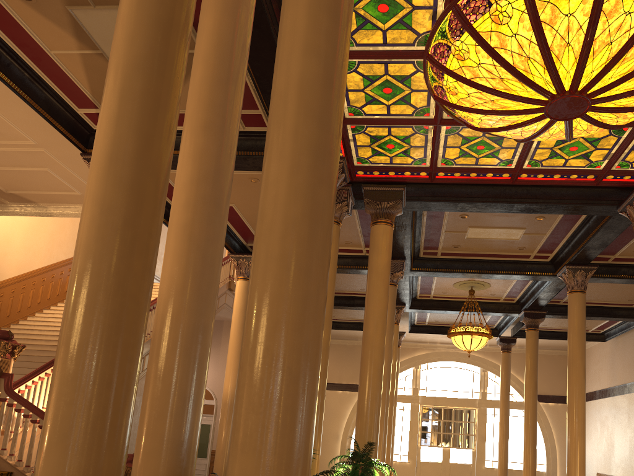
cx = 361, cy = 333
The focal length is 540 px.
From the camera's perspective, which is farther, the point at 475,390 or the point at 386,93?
the point at 475,390

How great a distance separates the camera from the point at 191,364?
3123 millimetres

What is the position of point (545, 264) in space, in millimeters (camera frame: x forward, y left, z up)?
(11993, -4117, 1537)

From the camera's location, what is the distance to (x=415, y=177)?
8.45 meters

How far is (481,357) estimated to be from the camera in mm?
23520

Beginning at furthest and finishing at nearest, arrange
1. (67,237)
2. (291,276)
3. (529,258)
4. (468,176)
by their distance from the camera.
(67,237) > (529,258) > (468,176) > (291,276)

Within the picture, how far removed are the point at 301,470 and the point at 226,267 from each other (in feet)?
49.3

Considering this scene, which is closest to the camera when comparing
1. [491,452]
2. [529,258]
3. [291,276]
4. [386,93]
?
[291,276]

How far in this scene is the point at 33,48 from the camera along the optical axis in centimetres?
607

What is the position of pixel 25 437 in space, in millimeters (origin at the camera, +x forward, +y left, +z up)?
(7357, 4550, -1418)

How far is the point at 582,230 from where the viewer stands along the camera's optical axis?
9972mm

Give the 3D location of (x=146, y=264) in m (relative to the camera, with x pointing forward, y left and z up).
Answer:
(2.45, 0.97, 0.31)

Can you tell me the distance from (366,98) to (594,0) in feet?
9.15

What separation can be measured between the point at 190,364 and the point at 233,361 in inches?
338

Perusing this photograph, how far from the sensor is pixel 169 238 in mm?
3254

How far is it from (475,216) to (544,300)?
17.2 ft

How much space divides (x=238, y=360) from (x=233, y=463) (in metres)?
9.64

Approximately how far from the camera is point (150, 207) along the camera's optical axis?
2472mm

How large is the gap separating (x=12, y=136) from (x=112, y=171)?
7.60 meters

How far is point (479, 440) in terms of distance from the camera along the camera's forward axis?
75.6 feet

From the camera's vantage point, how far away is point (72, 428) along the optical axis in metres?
2.20

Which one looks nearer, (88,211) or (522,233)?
(88,211)

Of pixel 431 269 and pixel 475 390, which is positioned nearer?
pixel 431 269
